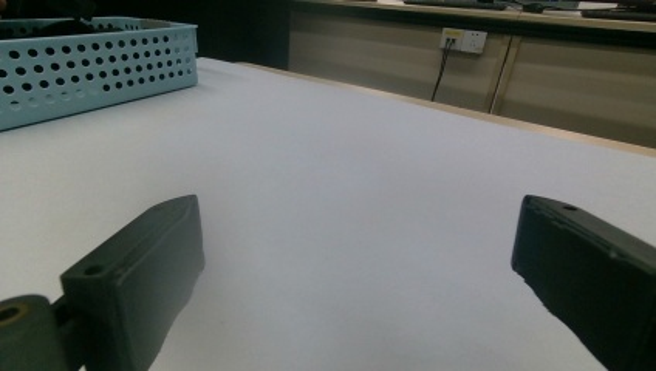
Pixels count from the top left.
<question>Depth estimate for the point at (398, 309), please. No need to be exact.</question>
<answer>The z-distance from the camera to the point at (398, 309) is 7 inches.</answer>
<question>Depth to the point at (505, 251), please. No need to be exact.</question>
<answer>The point at (505, 251) lies at roughly 9 inches from the camera.</answer>
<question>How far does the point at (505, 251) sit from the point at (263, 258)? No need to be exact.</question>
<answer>Straight-line distance, the point at (263, 258) to the point at (505, 251): 6 inches.</answer>
